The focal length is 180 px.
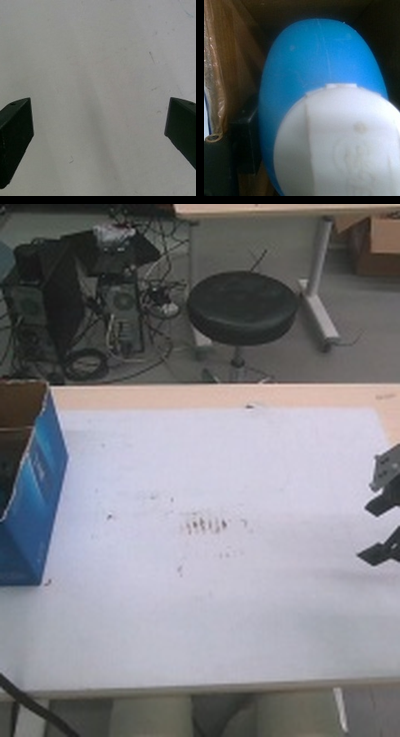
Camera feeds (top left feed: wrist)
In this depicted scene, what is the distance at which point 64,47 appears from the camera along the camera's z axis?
217 mm

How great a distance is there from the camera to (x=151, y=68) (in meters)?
0.220

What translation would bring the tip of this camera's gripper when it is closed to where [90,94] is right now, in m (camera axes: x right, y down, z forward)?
(-0.009, -0.011, 0.099)

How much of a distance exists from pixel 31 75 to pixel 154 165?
0.178 meters

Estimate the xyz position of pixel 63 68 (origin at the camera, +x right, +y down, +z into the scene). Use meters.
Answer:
(-0.042, -0.036, 0.214)

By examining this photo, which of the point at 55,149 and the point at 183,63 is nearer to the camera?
the point at 55,149

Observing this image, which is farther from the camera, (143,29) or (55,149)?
(143,29)

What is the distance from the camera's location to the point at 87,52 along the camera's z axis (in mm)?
218

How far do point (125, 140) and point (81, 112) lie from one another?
6.0 cm

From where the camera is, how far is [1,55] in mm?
212

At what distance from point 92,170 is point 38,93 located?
110 millimetres

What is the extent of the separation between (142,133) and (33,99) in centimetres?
13.3

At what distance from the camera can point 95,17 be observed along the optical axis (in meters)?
0.224

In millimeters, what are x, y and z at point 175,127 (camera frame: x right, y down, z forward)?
(40, 15, 97)

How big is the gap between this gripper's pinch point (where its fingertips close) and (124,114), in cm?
10.4

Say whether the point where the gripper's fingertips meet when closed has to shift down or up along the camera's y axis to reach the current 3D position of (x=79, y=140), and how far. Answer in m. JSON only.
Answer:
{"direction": "down", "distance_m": 0.043}

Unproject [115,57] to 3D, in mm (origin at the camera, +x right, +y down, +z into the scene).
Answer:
(21, -49, 219)

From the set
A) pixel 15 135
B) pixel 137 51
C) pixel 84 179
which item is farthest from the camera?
pixel 137 51

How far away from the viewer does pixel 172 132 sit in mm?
99

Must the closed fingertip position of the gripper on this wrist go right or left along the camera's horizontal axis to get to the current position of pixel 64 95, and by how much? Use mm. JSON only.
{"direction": "left", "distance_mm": 39}

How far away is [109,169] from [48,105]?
0.101m

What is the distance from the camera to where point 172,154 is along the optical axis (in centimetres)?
20.9

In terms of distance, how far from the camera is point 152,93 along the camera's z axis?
0.216 meters

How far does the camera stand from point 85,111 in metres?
0.209

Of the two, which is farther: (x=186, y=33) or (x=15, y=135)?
(x=186, y=33)

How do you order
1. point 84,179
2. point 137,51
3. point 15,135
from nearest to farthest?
point 15,135, point 84,179, point 137,51

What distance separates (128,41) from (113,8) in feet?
0.156
